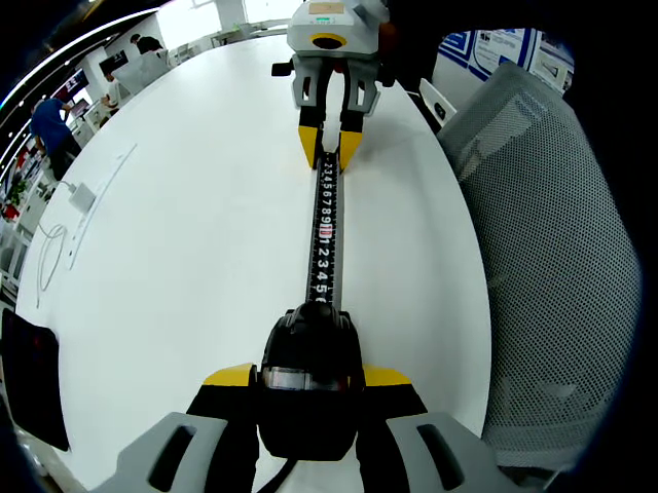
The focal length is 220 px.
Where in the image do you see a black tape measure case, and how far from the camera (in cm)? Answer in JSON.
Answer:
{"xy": [309, 375], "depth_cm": 8.1}

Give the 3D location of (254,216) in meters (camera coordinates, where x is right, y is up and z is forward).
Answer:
(-0.062, 0.044, 0.204)

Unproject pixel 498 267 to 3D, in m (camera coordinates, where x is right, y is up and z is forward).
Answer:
(0.203, -0.007, 0.187)

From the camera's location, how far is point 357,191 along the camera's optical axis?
21.5 centimetres

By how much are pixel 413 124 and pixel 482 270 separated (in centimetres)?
24.9

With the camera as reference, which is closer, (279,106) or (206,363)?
(206,363)

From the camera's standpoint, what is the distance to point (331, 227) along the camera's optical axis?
0.191 m

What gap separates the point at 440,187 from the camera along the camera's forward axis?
0.722 feet

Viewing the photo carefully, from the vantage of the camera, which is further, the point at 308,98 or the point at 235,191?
the point at 235,191

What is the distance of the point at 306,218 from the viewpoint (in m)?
0.202

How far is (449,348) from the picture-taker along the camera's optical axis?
15.1 cm

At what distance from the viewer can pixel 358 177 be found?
0.733 ft

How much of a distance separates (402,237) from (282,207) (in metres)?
0.118

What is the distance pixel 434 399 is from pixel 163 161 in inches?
17.74

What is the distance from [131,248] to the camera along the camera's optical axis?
19.5cm

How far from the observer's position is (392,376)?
0.086m

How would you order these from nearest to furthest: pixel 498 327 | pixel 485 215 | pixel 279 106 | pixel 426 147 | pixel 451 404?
pixel 451 404, pixel 498 327, pixel 485 215, pixel 426 147, pixel 279 106

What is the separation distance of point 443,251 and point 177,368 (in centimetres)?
26.8

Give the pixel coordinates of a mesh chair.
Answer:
(534, 267)
